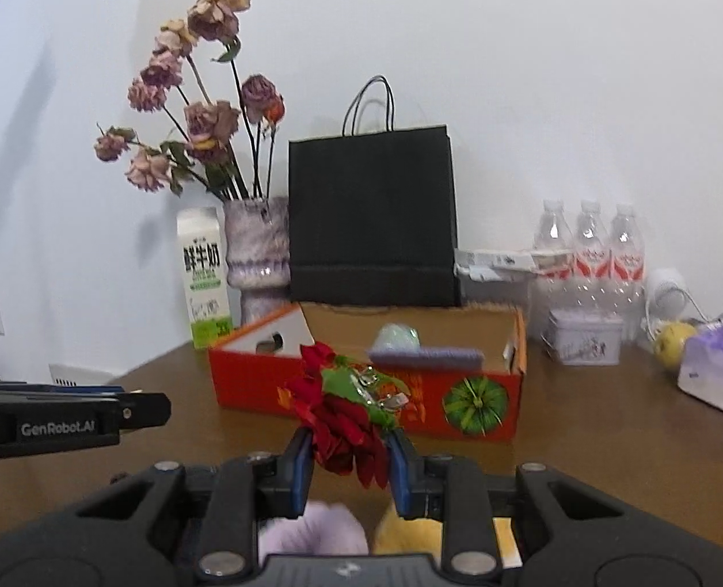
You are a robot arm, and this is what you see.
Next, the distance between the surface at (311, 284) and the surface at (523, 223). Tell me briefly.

Straight line: 35.9 centimetres.

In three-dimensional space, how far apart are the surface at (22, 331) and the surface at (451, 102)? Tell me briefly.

They're about 148.9 centimetres apart.

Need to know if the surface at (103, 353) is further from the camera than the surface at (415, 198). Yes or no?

yes

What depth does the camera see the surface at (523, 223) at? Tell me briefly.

The surface at (523, 223) sits about 66.3 centimetres away.

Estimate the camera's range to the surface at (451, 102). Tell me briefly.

Roughly 65.8 centimetres.

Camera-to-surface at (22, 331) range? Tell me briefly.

Approximately 115.0 centimetres.

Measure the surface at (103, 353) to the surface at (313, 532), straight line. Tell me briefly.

106.5 centimetres

